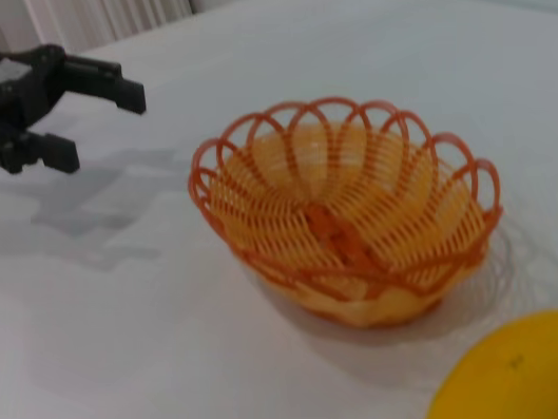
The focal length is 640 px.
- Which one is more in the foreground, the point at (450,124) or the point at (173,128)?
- The point at (450,124).
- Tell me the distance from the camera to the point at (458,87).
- Roughly 0.45 m.
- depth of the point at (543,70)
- Roughly 0.44 m.
